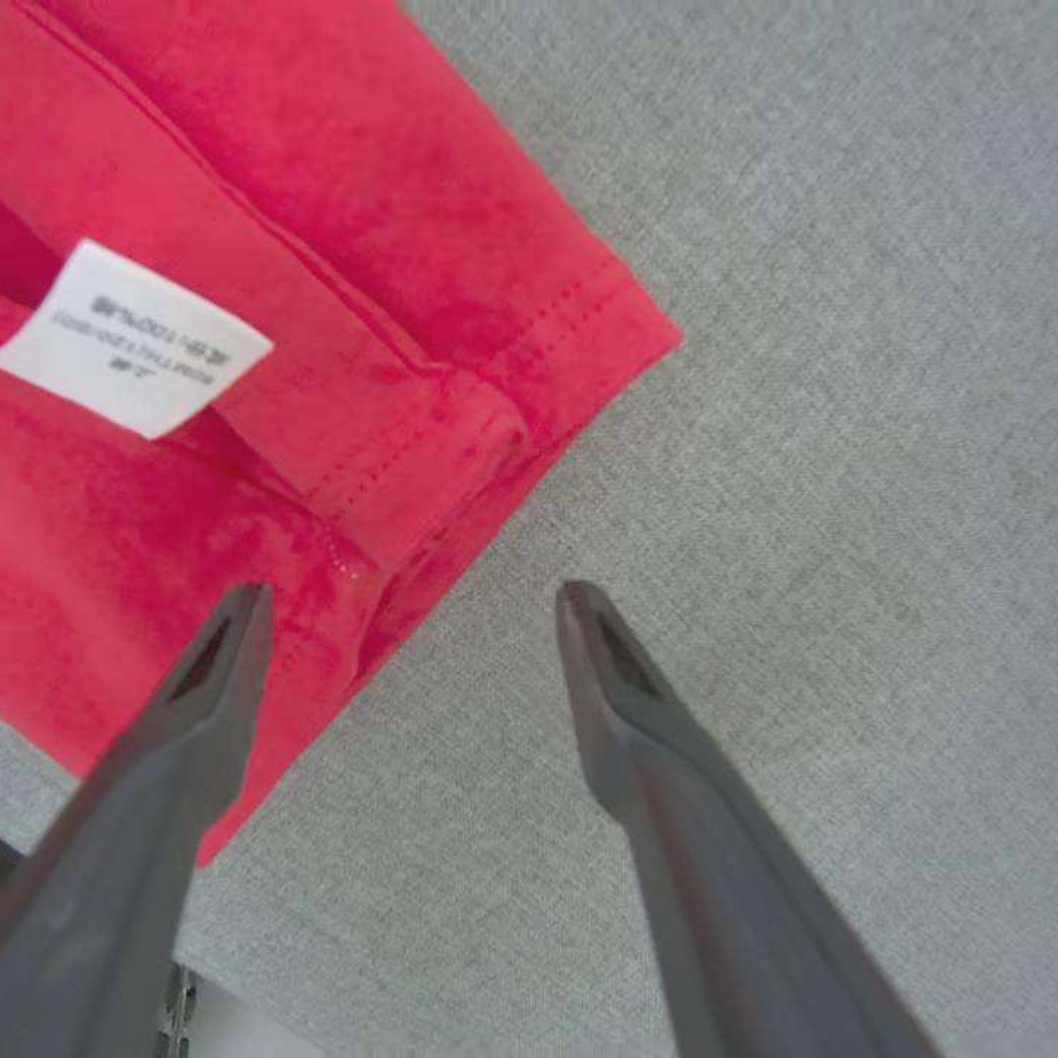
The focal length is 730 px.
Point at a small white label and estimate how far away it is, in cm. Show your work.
Location: (128, 347)
Edges: (42, 303), (221, 392)
Apparent span = sqrt((221 - 42)^2 + (392 - 303)^2) = 200 px
Real span ≈ 2.4 cm
Depth = focal length * real span / apparent span = 730 * 2.4 / 200 = 8.8 cm
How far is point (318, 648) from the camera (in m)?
0.127
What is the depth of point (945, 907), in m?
0.164
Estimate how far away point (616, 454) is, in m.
0.134
